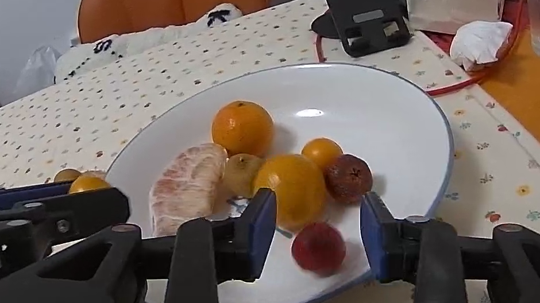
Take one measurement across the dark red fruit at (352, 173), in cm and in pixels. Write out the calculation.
True span ≈ 2.6 cm
Endpoints: (331, 196), (364, 161)
Span in the image = √((364 - 331)² + (196 - 161)²) = 48 px
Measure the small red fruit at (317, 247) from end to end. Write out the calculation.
True span ≈ 2.5 cm
Endpoints: (294, 237), (345, 259)
Span in the image = √((345 - 294)² + (259 - 237)²) = 56 px
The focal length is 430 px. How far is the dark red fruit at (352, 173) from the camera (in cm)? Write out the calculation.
Depth = focal length · true span / span in the image = 430 · 2.6 / 48 = 23.3 cm
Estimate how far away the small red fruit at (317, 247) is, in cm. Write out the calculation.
Depth = focal length · true span / span in the image = 430 · 2.5 / 56 = 19.2 cm
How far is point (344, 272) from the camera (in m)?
0.184
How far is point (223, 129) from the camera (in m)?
0.270
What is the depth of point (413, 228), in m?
0.097
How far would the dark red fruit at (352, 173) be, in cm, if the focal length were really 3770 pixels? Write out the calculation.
Depth = focal length · true span / span in the image = 3770 · 2.6 / 48 = 204.2 cm
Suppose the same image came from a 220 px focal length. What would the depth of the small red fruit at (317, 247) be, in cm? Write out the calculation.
Depth = focal length · true span / span in the image = 220 · 2.5 / 56 = 9.8 cm
